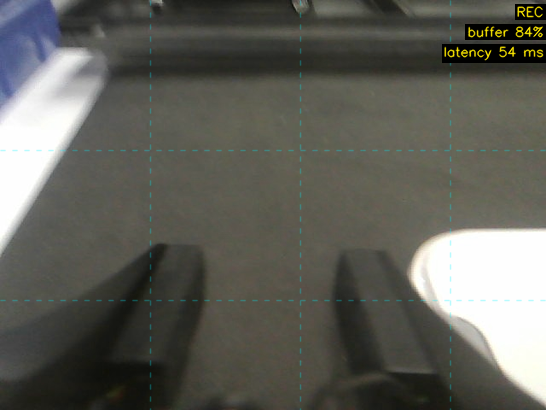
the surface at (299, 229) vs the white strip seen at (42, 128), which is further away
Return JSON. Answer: {"result": "white strip seen at (42, 128)"}
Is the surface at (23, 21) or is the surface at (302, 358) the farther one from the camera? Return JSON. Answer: {"result": "surface at (23, 21)"}
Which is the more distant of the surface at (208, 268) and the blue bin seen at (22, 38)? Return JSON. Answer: {"result": "blue bin seen at (22, 38)"}
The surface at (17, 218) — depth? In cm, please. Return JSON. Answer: {"result_cm": 56}
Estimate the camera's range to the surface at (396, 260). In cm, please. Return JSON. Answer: {"result_cm": 51}
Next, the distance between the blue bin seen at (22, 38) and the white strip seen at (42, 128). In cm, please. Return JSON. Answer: {"result_cm": 21}
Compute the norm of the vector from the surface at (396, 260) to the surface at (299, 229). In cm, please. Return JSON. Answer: {"result_cm": 13}
